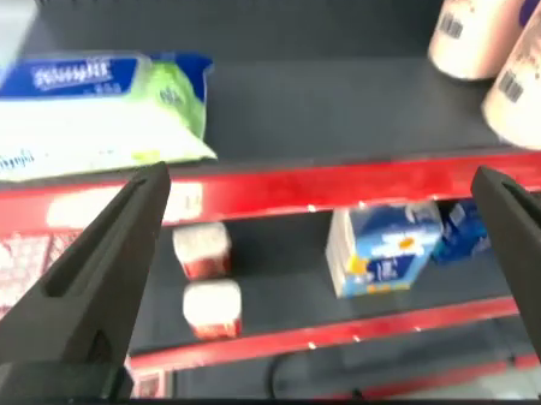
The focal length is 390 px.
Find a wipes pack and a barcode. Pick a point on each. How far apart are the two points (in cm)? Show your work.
Wipes pack: pixel (76, 114), depth ≈ 28.0 cm
Barcode: pixel (512, 88), depth ≈ 34.4 cm
Gap in the image plane ≈ 35.3 cm
Depth gap = 34.4 - 28.0 = 6.4 cm
Distance = √(gap in the image plane² + depth gap²) = √(35.3² + 6.4²) = 35.9 cm
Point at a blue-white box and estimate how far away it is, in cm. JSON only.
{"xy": [384, 237], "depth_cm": 54.8}
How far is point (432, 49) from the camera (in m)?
0.43
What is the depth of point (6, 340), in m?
0.07
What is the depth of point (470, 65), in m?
0.40
